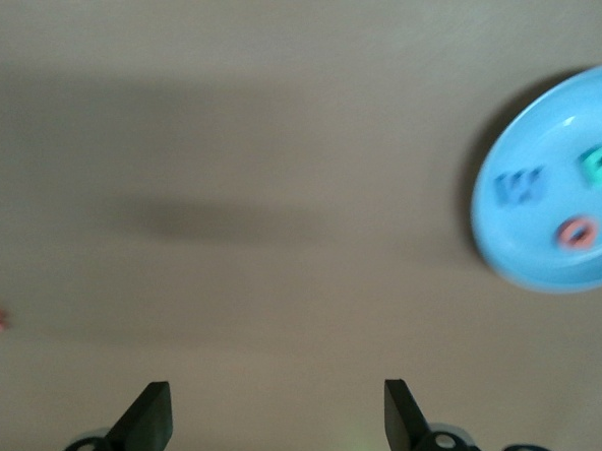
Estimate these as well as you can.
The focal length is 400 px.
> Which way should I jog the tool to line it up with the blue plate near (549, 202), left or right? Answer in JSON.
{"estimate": "right"}
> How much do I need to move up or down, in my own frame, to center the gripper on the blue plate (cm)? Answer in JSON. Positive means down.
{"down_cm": -7.6}
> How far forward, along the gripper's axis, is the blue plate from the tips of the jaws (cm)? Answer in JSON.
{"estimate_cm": 20.3}
